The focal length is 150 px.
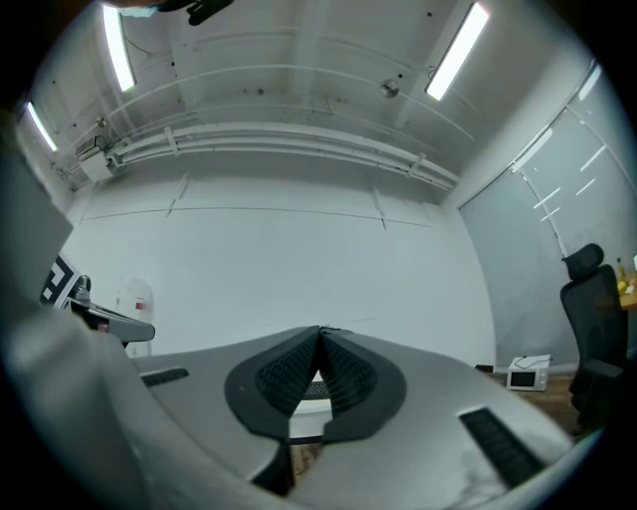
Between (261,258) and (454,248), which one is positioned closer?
(261,258)

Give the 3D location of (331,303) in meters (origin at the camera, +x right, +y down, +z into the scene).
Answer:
(0.121, 0.452, 1.286)

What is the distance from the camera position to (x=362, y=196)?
1.961m

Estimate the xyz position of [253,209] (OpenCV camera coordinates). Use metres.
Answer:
(-0.717, -0.470, 1.556)

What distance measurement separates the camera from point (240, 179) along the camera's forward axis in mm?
1723

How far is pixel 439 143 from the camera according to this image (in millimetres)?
2111

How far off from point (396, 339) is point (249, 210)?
2.008m

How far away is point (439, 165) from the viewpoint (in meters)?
2.170

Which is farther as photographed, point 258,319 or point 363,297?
point 363,297

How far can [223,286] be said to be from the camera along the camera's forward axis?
3.843ft

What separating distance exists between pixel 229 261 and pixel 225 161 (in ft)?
5.408

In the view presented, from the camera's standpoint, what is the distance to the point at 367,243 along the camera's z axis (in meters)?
1.627

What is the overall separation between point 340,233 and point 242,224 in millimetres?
1051

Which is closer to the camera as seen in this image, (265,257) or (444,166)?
(265,257)

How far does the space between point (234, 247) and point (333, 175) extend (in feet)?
5.414

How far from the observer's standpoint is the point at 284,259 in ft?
4.525

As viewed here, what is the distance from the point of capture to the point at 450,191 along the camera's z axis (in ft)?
6.707
